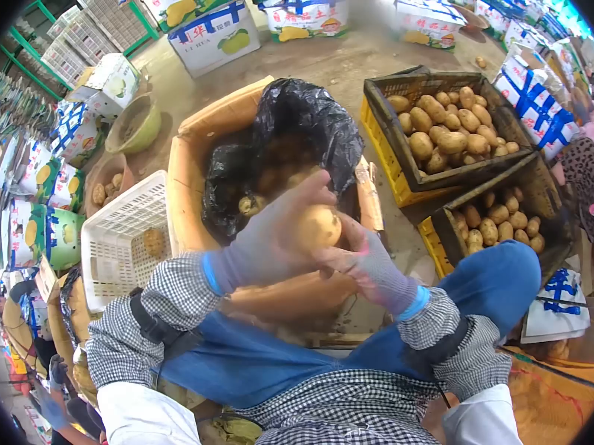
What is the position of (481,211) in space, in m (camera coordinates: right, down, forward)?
(0.682, -0.040, 0.640)

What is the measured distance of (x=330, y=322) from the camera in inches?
26.60

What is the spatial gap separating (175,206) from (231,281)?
316mm

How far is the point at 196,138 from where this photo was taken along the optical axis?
22.38 inches

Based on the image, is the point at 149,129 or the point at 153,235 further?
the point at 149,129

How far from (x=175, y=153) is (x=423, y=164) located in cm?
76.9

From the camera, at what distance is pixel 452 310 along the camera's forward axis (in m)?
0.228

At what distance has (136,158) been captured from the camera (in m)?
1.029

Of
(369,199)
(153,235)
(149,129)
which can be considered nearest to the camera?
(369,199)

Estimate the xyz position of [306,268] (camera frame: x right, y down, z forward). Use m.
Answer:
(0.010, 0.051, 0.252)

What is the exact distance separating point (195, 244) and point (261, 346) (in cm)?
25.8

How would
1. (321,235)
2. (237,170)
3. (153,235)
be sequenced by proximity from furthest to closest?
(153,235)
(237,170)
(321,235)

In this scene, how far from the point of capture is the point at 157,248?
2.652ft

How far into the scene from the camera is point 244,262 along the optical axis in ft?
0.792

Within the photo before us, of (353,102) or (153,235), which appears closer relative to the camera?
(153,235)

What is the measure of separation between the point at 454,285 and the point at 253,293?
0.351m

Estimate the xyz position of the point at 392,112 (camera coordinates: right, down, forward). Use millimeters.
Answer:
(289, -336, 593)

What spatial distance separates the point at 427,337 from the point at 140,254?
1087 millimetres

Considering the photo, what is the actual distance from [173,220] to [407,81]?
0.864 m

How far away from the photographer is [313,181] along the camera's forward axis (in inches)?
9.16

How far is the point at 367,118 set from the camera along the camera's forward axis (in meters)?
0.780

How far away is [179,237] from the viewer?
0.442m

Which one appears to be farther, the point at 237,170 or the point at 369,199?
the point at 237,170
